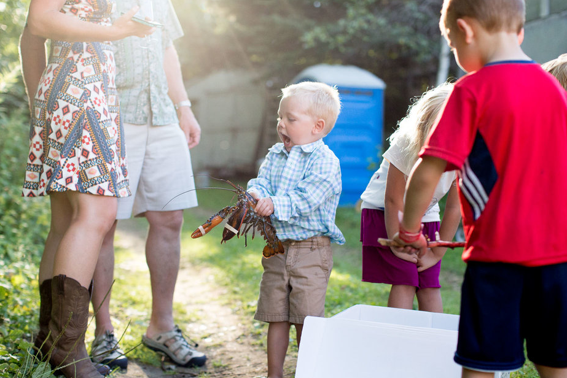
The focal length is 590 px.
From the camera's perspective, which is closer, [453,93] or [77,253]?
[453,93]

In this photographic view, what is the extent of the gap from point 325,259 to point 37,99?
1366 millimetres

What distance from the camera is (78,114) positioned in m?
2.28

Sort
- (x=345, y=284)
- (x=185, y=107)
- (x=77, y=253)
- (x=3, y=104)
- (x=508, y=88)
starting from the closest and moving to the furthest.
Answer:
(x=508, y=88) → (x=77, y=253) → (x=185, y=107) → (x=345, y=284) → (x=3, y=104)

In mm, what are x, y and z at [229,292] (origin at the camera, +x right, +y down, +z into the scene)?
(-402, 770, 4417)

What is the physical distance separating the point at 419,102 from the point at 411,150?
216 mm

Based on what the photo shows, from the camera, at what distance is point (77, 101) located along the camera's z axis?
2284mm

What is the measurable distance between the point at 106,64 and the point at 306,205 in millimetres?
1008

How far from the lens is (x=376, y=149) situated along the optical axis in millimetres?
9630

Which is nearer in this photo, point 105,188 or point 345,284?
point 105,188

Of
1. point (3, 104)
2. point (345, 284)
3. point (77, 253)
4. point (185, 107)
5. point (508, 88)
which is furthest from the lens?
point (3, 104)

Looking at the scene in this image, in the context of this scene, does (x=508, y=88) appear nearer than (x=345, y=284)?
Yes

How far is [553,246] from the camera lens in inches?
59.7

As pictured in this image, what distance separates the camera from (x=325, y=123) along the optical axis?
8.65 ft

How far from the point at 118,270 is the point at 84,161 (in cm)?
299

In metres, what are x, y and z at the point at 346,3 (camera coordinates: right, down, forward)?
(1.19, -3.51, 11.28)

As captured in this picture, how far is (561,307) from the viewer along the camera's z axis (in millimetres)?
1553

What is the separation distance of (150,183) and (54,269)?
2.74 ft

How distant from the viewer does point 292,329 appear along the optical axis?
340 centimetres

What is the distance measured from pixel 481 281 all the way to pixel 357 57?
10938 millimetres

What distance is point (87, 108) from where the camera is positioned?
229 centimetres

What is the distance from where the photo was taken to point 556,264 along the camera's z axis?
154 cm

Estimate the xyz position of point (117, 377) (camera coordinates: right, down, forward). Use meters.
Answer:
(-0.73, 0.83, 2.62)
